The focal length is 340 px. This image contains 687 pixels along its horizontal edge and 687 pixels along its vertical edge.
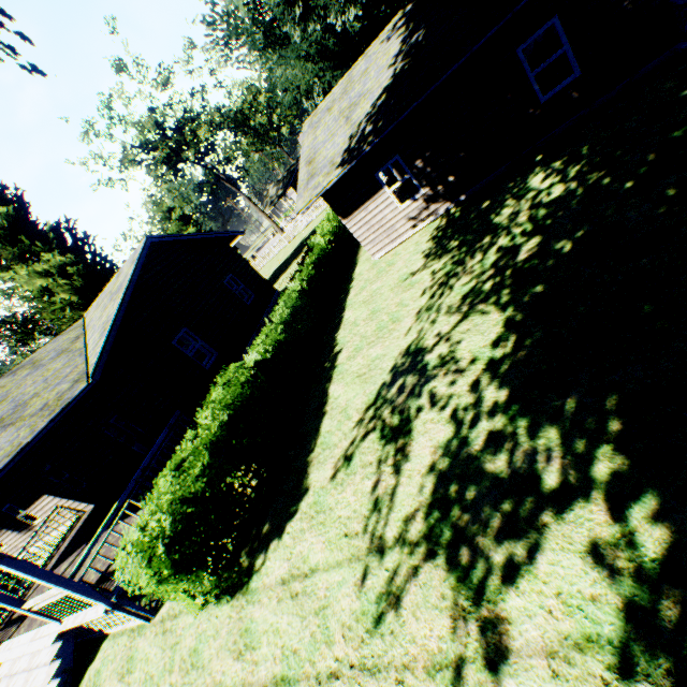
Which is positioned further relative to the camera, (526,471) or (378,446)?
(378,446)

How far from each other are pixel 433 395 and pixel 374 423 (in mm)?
1420

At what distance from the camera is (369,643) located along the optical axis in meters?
4.25

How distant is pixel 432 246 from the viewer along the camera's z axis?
11336 millimetres

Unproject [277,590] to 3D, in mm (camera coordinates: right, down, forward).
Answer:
(-1130, 4235, 5879)

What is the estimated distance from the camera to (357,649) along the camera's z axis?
14.1 ft

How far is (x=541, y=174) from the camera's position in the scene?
9.43 meters

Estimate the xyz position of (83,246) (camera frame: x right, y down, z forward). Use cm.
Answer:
(-1897, -708, 2503)

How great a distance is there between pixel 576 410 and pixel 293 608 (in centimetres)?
512

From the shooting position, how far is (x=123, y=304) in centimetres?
1091

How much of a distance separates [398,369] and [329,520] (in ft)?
11.2

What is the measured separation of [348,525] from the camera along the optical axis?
18.9 ft

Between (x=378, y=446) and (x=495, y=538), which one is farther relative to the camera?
(x=378, y=446)

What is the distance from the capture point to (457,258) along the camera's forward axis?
31.2 ft

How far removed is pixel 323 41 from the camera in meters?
39.8

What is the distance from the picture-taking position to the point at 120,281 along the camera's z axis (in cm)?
1262

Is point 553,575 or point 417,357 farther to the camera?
point 417,357

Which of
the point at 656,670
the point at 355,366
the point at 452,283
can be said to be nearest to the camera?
the point at 656,670

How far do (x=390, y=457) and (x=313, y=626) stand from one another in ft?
8.77

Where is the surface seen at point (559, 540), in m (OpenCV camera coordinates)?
(2.29, 2.08, 3.63)

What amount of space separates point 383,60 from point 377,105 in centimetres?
270

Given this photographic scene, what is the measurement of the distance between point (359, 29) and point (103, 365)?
47.0 m

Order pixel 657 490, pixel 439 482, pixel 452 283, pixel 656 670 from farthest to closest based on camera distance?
1. pixel 452 283
2. pixel 439 482
3. pixel 657 490
4. pixel 656 670
